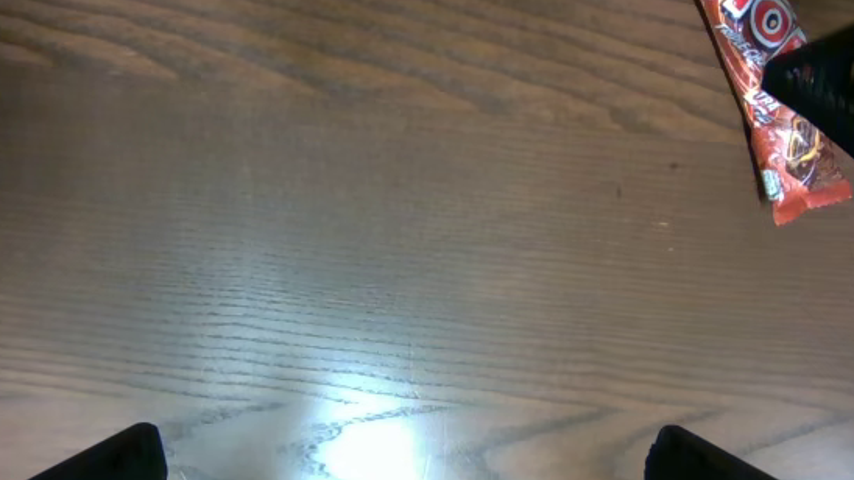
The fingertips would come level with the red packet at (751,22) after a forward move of 24.3 cm.
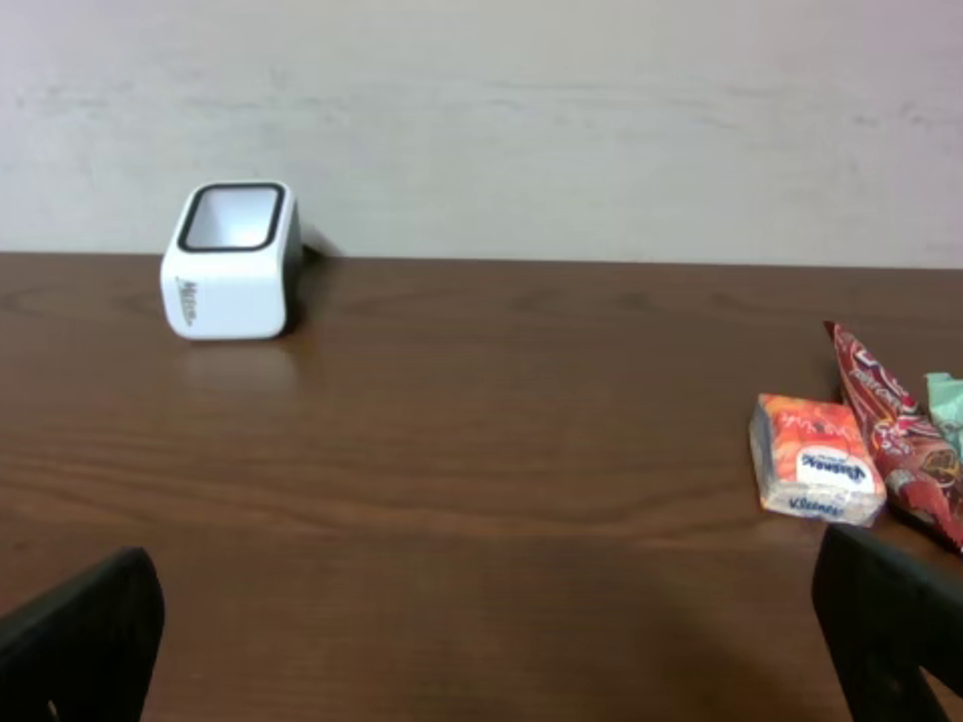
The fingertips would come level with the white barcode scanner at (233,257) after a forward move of 38.1 cm.
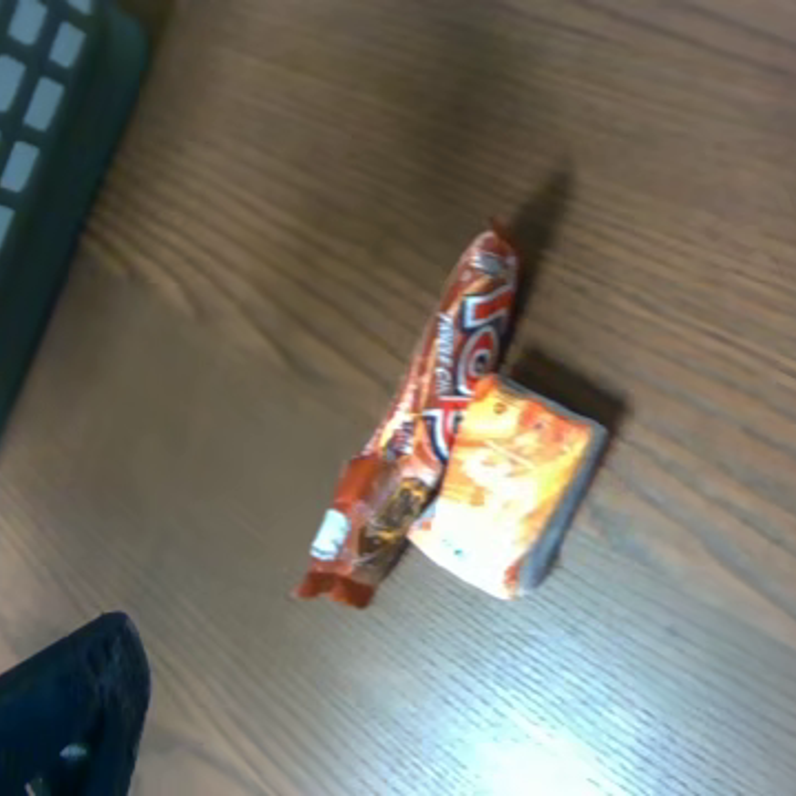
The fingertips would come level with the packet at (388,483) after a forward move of 17.9 cm.
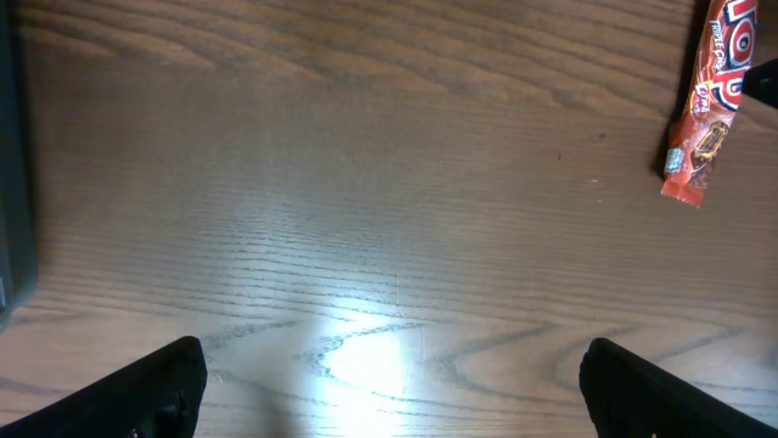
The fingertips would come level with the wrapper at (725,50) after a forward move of 23.5 cm.
